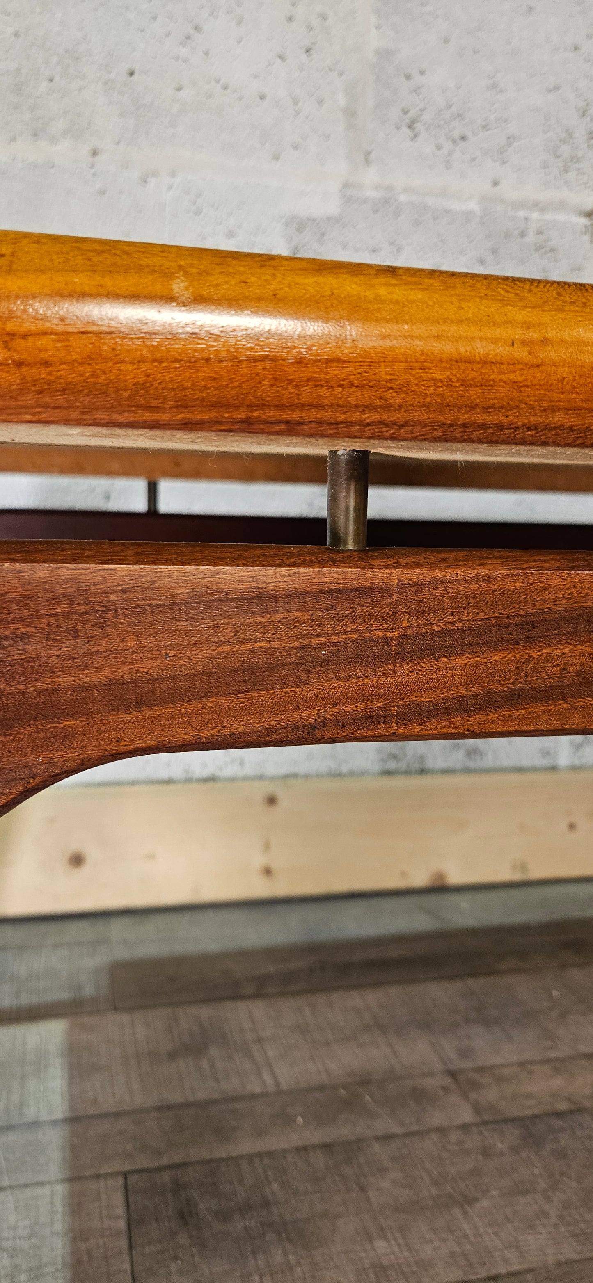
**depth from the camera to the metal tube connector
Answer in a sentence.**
Relative to the camera, the metal tube connector sits at a depth of 12.3 inches.

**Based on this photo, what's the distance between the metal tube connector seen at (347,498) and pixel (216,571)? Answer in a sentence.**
In the real scene, the metal tube connector seen at (347,498) and pixel (216,571) are separated by 2.0 inches, point to point.

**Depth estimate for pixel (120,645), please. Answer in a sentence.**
Seen from the camera, pixel (120,645) lies at a depth of 11.0 inches.

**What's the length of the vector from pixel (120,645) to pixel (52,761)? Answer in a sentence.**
Pixel (52,761) lies at a distance from pixel (120,645) of about 1.3 inches.

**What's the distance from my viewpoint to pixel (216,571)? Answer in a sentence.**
The depth of pixel (216,571) is 11.0 inches.

